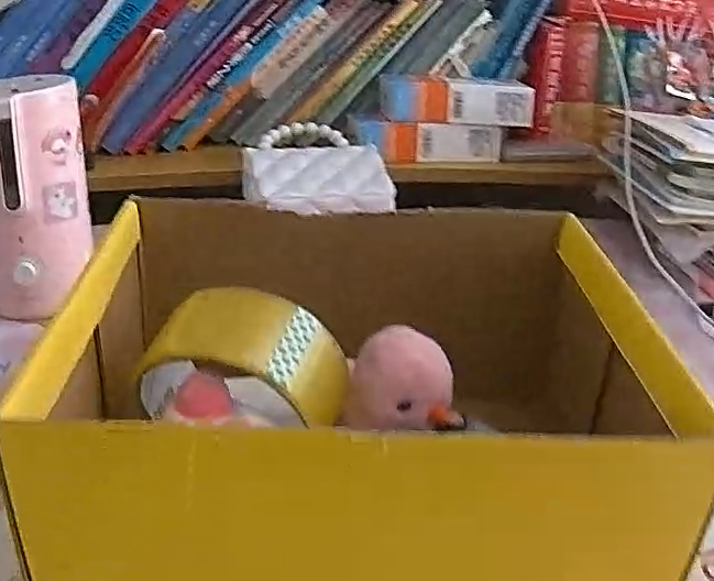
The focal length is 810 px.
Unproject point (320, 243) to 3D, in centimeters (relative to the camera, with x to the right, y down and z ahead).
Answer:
(-1.9, -2.5, 43.2)

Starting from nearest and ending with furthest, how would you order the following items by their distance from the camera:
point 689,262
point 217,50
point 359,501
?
1. point 359,501
2. point 689,262
3. point 217,50

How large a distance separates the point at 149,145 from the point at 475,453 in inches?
24.87

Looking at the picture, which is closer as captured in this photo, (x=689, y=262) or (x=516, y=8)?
(x=689, y=262)

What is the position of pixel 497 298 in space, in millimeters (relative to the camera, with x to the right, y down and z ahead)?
(77, 3, 447)

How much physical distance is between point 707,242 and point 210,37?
483mm

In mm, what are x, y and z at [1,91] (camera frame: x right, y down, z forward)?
(-224, -137, 493)

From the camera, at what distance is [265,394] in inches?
12.72

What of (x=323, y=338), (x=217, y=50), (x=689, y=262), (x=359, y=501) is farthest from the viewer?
(x=217, y=50)

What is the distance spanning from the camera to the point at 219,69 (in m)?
0.78

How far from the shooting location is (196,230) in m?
0.43

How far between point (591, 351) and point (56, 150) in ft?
1.16

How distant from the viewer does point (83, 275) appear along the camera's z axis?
1.080 ft

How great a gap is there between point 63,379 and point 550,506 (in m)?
0.18

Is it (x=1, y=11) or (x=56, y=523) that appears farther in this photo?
(x=1, y=11)

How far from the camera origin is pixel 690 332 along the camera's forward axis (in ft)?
1.92

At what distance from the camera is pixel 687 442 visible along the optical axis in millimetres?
240

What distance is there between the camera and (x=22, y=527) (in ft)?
0.81

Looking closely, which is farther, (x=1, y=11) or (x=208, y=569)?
(x=1, y=11)

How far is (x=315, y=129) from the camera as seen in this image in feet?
2.56

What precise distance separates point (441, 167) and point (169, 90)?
0.27 m

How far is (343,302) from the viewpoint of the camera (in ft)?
1.46

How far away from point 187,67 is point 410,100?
0.21 meters
